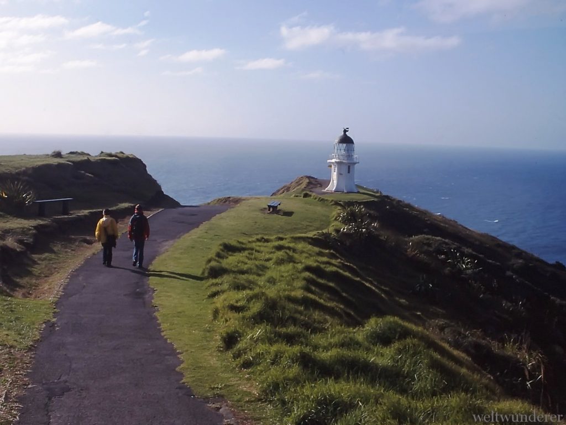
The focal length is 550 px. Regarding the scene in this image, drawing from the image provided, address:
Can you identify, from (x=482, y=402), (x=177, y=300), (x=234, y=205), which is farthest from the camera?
(x=234, y=205)

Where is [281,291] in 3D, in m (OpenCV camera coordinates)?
(-0.03, 1.74, 11.95)

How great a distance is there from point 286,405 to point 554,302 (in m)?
25.1

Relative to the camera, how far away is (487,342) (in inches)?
643

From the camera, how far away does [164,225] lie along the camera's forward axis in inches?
909

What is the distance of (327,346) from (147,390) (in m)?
2.93

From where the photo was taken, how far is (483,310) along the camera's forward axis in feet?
73.8

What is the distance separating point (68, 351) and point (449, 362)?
6268 millimetres

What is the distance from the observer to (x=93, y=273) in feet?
47.7

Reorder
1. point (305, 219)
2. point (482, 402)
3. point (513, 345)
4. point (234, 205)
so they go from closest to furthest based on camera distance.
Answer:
point (482, 402), point (513, 345), point (305, 219), point (234, 205)

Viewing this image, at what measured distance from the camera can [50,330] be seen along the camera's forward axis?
32.8 ft

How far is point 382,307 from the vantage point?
15281 millimetres

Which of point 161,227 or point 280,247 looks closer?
point 280,247

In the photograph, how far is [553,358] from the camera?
19.7 metres

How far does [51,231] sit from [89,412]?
1361 cm

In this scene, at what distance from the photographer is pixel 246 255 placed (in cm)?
1670

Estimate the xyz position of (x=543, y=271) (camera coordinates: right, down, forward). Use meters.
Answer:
(16.97, 3.87, 35.53)

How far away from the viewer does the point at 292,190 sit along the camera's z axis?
49938 mm

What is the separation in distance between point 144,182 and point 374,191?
23.4 m

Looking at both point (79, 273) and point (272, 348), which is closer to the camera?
point (272, 348)

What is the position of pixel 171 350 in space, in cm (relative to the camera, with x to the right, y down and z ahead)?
(-191, 235, 930)

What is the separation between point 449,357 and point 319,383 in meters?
3.57

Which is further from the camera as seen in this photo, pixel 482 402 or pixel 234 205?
pixel 234 205
